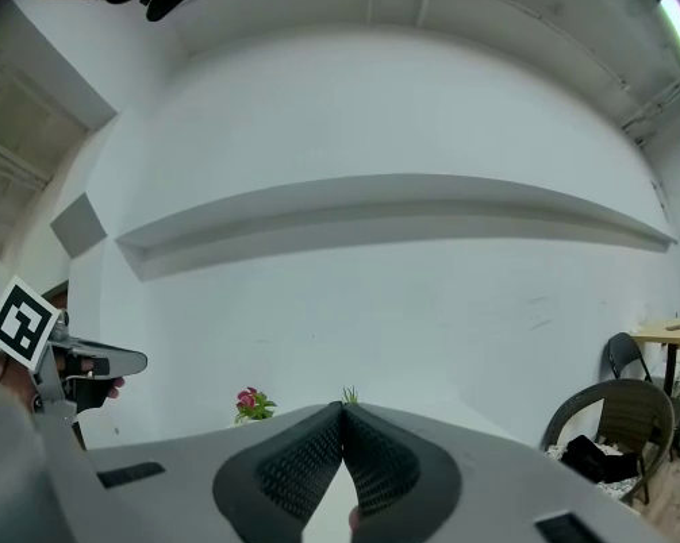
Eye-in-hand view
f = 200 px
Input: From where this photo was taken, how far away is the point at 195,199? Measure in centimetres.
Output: 58.5 cm.
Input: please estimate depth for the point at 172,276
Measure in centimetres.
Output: 68.8 cm.
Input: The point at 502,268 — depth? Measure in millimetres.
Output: 661 mm.
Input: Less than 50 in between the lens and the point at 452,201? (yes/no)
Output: Yes.
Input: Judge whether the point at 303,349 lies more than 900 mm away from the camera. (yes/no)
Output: No.
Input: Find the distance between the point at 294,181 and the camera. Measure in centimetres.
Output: 57.7 cm.
